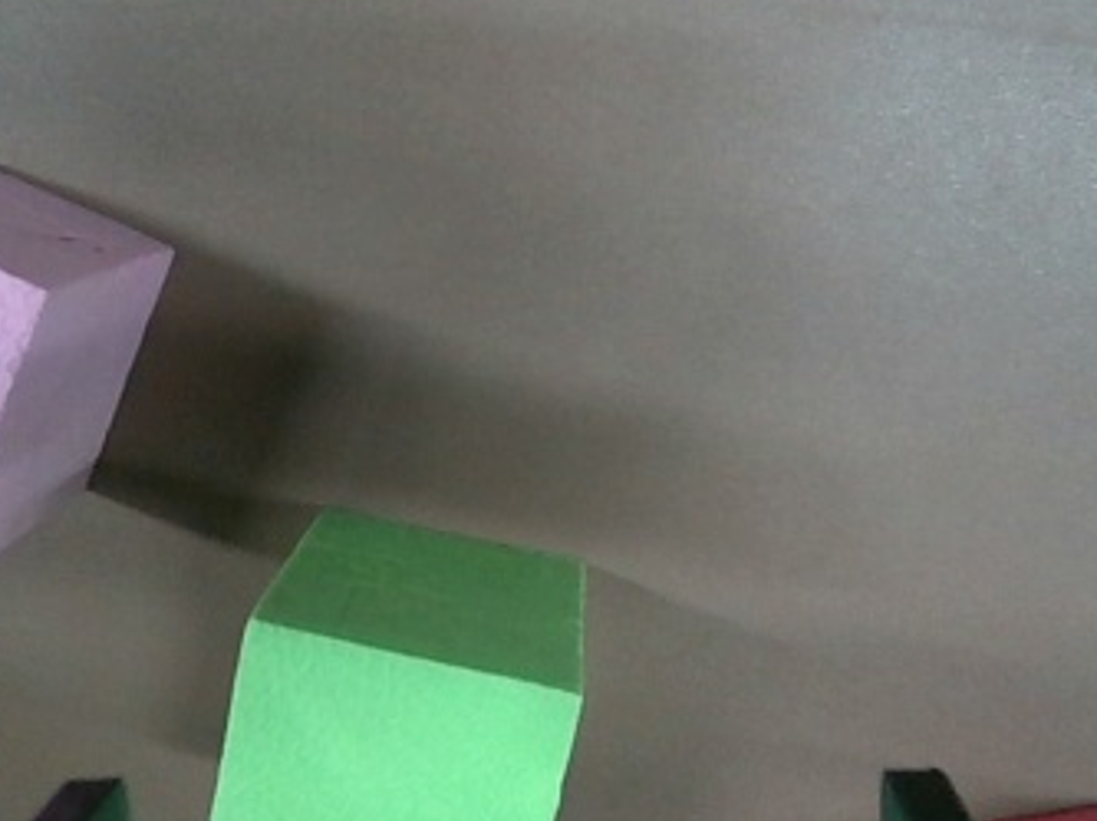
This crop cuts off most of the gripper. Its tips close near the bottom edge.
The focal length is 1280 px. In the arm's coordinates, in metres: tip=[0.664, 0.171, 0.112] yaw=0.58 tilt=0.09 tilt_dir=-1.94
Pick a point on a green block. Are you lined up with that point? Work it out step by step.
Green block: at (406, 680)
Where the gripper would land: (577, 512)
Gap right in the picture ≈ -0.026 m
Gap up in the picture ≈ -0.012 m
Picture right, in the arm's axes = (cos(yaw), sin(yaw)) = (cos(0.58), sin(0.58)) = (0.836, 0.548)
Picture up, in the arm's axes = (-sin(yaw), cos(yaw)) = (-0.548, 0.836)
Move = gap right * picture right + gap up * picture up = -0.026 * (0.836, 0.548) + (-0.012) * (-0.548, 0.836) = (-0.015, -0.024) m
Target = tip + move = (0.664, 0.171) + (-0.015, -0.024) = (0.649, 0.147) m
Length of the move = sqrt((-0.015)^2 + (-0.024)^2) = 0.028 m
Lined up (within 0.02 m)? 0.028 >= 0.02, so no
